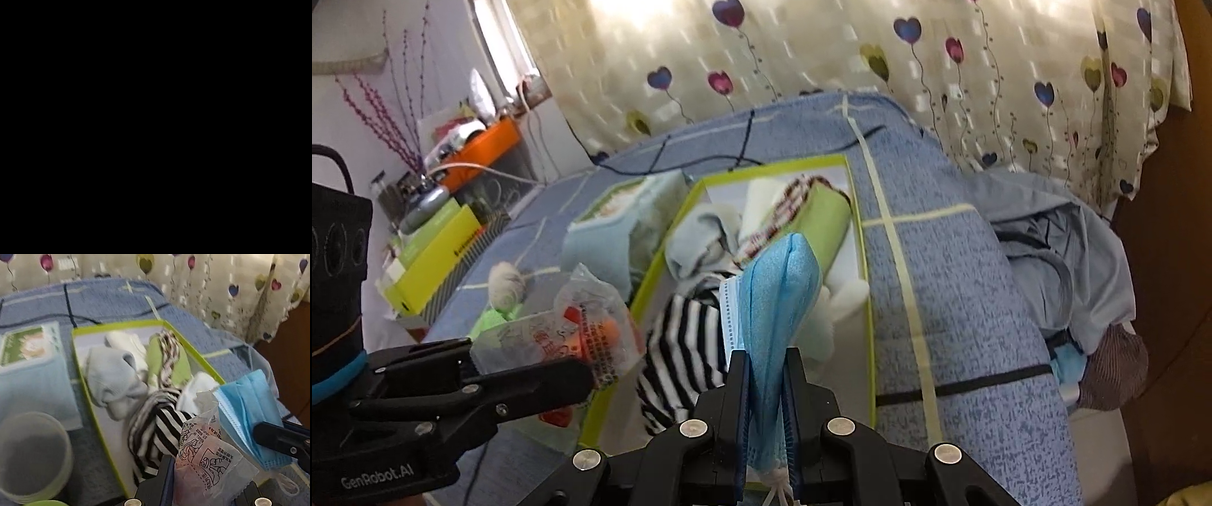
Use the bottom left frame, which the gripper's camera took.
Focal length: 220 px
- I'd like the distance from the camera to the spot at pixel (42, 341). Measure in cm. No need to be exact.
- 22 centimeters
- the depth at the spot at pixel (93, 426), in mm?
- 223 millimeters
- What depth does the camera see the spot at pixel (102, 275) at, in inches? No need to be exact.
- 22 inches
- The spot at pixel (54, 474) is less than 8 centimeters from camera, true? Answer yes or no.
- No
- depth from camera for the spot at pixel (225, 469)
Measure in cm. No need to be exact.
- 8 centimeters
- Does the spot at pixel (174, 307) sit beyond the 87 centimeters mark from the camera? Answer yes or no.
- No
